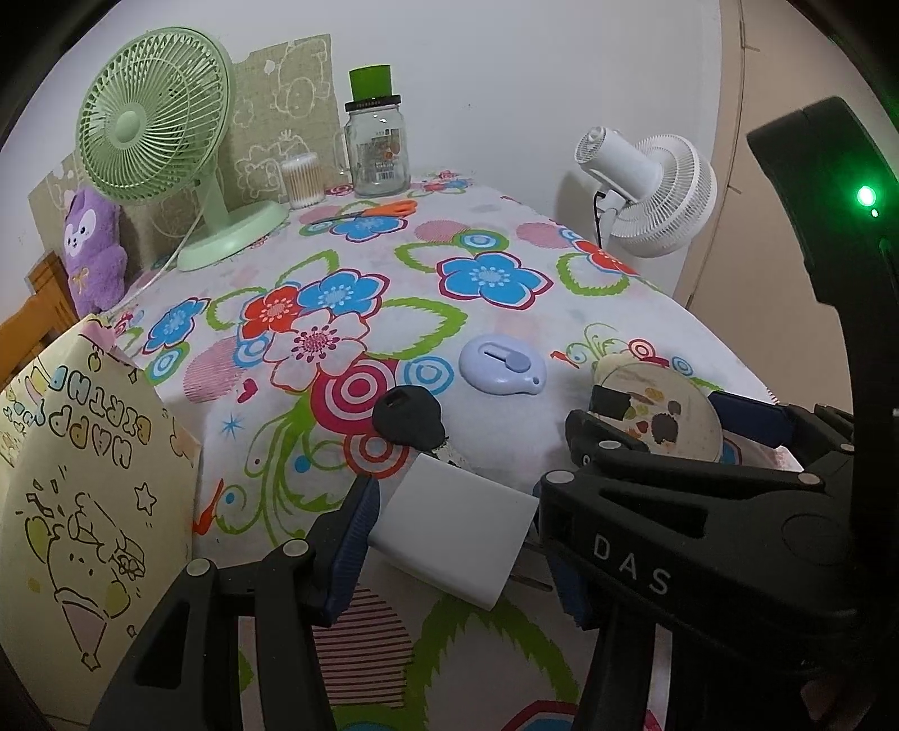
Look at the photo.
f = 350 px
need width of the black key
Around 3.5 cm
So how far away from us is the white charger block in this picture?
Around 10.0 cm
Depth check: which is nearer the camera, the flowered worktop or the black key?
The black key
